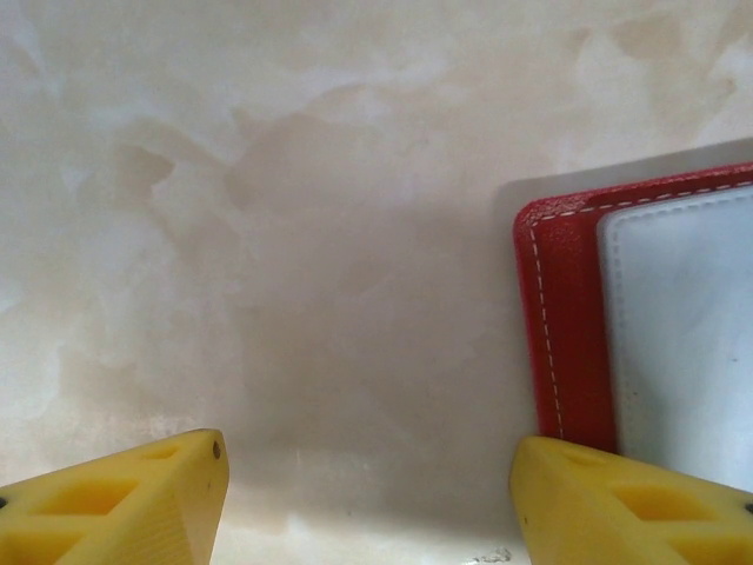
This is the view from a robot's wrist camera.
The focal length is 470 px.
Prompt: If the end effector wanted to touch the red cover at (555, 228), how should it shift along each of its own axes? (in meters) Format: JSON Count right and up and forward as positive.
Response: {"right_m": 0.032, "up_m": 0.046, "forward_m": 0.008}

